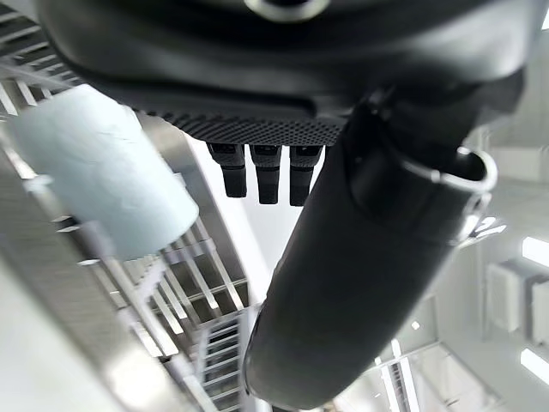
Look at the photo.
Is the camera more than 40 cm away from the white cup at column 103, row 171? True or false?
false
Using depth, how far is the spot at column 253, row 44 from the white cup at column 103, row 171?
18.6 cm
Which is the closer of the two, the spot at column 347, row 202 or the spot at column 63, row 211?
the spot at column 347, row 202
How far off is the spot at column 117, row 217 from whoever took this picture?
18.9 cm
